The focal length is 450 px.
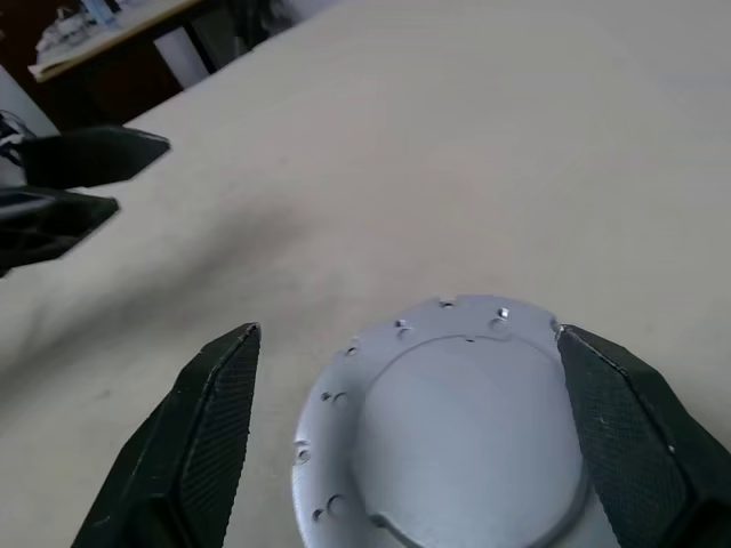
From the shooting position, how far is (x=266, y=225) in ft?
0.930

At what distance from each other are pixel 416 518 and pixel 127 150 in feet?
0.672

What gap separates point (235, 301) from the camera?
0.236m

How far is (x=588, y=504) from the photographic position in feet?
0.284

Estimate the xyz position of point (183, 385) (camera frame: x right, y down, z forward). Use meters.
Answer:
(-0.030, 0.020, 0.076)

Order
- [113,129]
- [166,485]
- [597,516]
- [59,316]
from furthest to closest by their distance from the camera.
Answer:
[59,316], [113,129], [597,516], [166,485]

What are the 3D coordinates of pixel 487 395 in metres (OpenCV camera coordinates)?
(0.029, 0.029, 0.104)

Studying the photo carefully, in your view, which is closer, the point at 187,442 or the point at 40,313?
the point at 187,442

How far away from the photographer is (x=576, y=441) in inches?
3.66

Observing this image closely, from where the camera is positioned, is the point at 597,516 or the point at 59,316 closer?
the point at 597,516

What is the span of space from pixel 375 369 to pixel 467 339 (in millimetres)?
25

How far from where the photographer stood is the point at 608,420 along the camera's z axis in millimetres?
79

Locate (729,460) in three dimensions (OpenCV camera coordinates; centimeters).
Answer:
(5.2, 2.7, 6.3)

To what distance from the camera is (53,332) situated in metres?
0.286

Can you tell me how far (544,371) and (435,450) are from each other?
0.031 meters

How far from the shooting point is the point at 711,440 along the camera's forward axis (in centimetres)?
6.6

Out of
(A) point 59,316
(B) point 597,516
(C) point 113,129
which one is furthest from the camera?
(A) point 59,316

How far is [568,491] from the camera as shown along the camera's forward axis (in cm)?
8.8

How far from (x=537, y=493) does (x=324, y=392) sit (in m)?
0.055

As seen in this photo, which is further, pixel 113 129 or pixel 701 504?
pixel 113 129

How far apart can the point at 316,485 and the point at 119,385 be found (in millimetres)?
166

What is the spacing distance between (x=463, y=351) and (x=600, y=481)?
4.2 cm

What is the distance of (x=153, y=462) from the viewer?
0.208 feet
